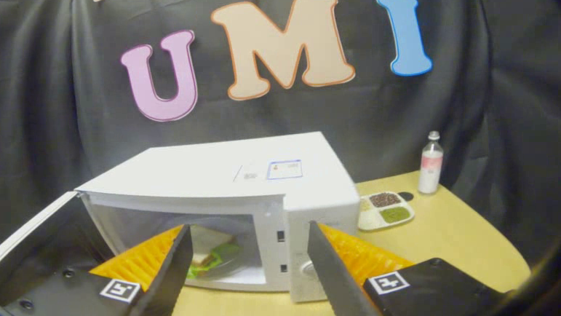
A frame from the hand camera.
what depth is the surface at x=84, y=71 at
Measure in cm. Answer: 63.3 cm.
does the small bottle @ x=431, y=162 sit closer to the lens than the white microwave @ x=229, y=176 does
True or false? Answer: False.
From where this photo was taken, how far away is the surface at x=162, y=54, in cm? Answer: 61.6 cm.
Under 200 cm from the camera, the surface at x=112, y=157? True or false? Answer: True.
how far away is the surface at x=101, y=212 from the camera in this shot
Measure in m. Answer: 0.331 m.
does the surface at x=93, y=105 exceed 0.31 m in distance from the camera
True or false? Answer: True.
